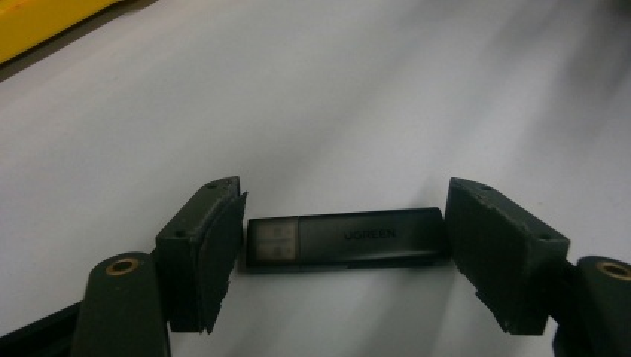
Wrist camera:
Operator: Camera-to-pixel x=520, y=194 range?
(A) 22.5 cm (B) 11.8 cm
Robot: (B) 11.8 cm
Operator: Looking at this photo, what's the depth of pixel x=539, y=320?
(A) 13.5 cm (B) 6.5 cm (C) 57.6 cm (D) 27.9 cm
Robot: (B) 6.5 cm
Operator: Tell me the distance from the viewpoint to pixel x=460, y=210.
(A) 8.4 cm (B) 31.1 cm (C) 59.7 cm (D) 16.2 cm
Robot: (A) 8.4 cm
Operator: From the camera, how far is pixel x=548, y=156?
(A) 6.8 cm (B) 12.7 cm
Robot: (B) 12.7 cm
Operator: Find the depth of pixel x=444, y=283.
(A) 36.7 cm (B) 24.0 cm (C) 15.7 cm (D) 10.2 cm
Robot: (D) 10.2 cm
